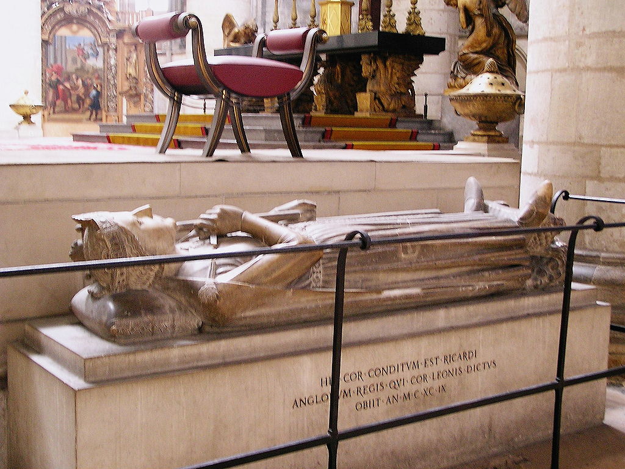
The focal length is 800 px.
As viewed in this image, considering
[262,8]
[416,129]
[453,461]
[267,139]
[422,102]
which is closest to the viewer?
[453,461]

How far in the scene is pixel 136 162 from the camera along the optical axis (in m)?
3.60

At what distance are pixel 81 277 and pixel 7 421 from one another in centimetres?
66

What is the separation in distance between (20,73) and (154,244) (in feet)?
33.4

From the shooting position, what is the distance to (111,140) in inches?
275

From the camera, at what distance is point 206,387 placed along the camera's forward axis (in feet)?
8.69

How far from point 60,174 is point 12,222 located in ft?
0.95

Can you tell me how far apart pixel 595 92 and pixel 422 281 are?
6.58ft

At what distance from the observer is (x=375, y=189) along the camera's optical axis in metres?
4.38

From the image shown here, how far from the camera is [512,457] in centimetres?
335

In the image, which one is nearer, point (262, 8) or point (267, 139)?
point (267, 139)

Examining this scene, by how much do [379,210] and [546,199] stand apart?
1.16 m

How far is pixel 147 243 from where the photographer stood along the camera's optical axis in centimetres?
272

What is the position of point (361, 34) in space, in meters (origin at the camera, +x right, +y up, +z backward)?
(0.51, 2.09, -8.35)

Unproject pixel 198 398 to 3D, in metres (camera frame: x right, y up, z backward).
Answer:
(-0.38, -0.54, -2.64)

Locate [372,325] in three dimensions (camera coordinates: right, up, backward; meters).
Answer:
(0.23, -0.35, -3.09)

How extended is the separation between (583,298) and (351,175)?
1351 mm

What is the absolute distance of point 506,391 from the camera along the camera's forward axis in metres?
3.39

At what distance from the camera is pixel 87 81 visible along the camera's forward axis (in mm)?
17031

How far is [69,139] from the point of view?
8.68 metres

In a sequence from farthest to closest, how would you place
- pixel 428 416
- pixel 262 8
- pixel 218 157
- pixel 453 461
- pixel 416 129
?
pixel 262 8 → pixel 416 129 → pixel 218 157 → pixel 453 461 → pixel 428 416

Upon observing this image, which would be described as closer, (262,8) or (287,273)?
(287,273)

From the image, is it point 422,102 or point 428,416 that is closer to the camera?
point 428,416
